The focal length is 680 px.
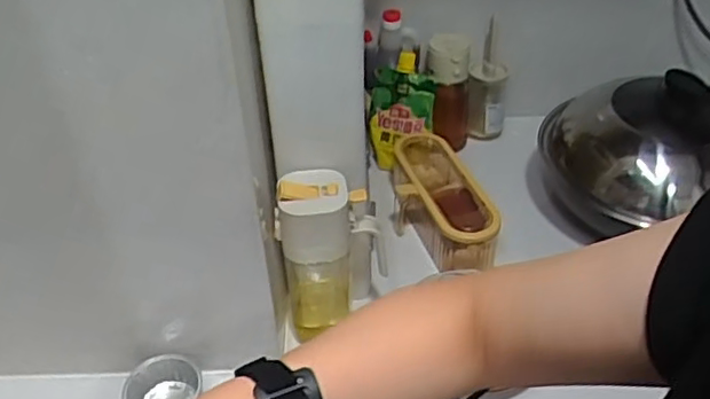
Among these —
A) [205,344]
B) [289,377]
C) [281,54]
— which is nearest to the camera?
[289,377]

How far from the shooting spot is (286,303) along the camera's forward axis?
0.804 metres

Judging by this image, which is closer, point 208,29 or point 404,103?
point 208,29

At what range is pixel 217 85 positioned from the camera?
20.58 inches

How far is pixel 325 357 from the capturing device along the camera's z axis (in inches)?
15.40

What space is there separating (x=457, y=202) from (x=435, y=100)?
0.537 ft

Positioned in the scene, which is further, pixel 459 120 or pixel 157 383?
pixel 459 120

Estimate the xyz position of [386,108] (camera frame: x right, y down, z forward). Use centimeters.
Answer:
(4.5, -13.0, 96.5)

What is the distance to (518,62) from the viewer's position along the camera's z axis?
41.06 inches

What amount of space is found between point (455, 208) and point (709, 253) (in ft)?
1.803

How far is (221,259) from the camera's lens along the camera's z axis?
65.6 centimetres

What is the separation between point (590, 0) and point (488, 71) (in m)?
0.179

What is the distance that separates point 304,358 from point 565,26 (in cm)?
80.4

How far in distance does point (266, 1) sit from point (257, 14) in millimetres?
19

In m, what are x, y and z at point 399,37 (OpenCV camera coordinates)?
(0.062, -0.229, 0.956)

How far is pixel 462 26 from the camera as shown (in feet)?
4.099

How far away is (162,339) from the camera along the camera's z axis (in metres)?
0.721

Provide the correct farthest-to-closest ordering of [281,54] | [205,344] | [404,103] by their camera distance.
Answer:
[404,103] → [205,344] → [281,54]

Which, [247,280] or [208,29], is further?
[247,280]

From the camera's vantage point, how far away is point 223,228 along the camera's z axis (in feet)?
2.068

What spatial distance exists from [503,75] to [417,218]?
253 mm

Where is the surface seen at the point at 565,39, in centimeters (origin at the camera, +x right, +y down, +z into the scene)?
(32.3, -24.6, 104.1)

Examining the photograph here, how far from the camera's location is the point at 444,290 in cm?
41.4
